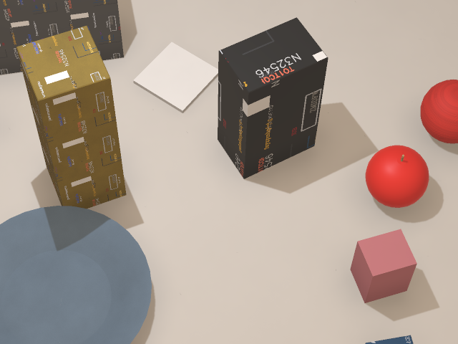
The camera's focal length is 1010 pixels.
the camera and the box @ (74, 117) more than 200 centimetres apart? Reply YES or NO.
NO
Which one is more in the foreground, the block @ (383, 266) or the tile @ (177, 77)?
The block
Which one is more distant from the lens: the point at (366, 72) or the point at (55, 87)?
The point at (366, 72)
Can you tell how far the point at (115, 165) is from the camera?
108.0 centimetres
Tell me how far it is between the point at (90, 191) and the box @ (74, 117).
14.0 centimetres
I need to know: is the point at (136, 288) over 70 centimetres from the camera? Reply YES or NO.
YES
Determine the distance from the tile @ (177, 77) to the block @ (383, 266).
36.2 centimetres
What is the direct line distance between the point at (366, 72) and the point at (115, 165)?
34.8 centimetres
